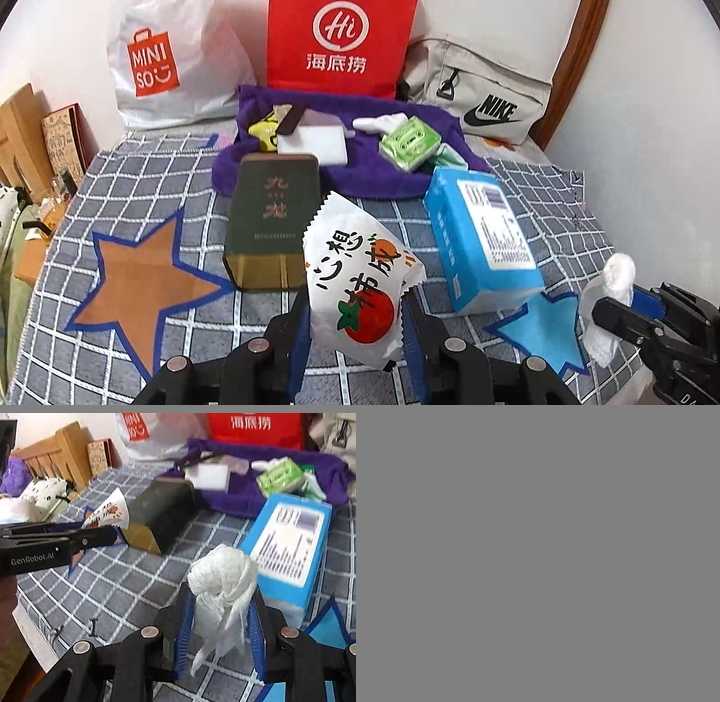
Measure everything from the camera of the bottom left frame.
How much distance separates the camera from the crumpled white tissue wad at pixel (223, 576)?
I'd say 101 mm.

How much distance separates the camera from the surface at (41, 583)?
I'd say 371 mm.

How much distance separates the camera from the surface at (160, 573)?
I'd say 321 mm.

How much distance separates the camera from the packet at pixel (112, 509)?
I'd say 223 mm.

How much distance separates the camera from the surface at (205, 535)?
I'd say 346 mm.

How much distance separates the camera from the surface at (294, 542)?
I'd say 220 mm.

